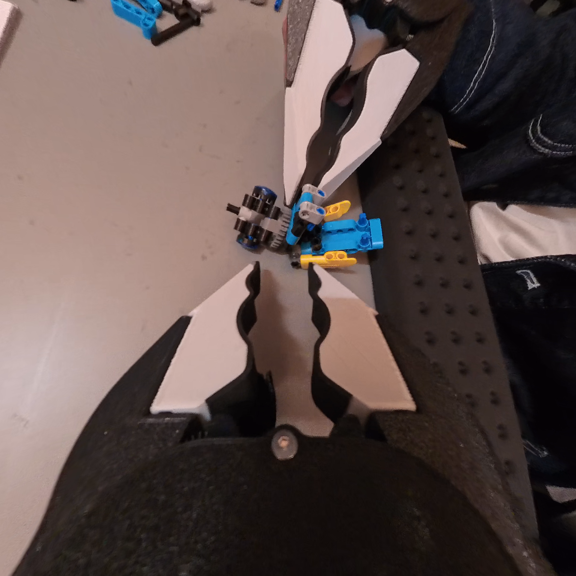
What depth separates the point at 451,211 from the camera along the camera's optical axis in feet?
0.705

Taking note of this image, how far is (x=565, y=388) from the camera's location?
202mm

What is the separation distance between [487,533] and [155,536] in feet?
0.181

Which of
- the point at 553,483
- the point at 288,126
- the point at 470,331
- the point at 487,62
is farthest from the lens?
the point at 553,483

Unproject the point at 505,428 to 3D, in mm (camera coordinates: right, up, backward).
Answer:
(153, -99, -171)

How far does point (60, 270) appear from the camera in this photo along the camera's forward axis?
0.440ft

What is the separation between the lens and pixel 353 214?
0.704 feet

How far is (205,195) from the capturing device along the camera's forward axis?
17.3 centimetres

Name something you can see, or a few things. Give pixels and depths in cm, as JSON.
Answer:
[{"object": "small brick model", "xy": [307, 226], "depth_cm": 14.7}, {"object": "dimpled black mat", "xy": [436, 280], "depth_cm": 19.1}, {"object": "grey worktop", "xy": [109, 187], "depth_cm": 15.4}]

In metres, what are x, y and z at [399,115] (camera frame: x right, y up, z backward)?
(0.066, 0.103, -0.144)

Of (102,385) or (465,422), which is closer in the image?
(465,422)

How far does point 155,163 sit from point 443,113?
0.931 feet

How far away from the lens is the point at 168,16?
8.00 inches

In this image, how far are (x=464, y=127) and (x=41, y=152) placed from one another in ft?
1.216

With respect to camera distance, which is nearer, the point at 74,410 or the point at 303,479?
the point at 303,479

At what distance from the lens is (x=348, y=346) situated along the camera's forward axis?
0.080 metres

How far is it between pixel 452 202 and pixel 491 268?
7.2cm

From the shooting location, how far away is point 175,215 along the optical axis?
6.41 inches
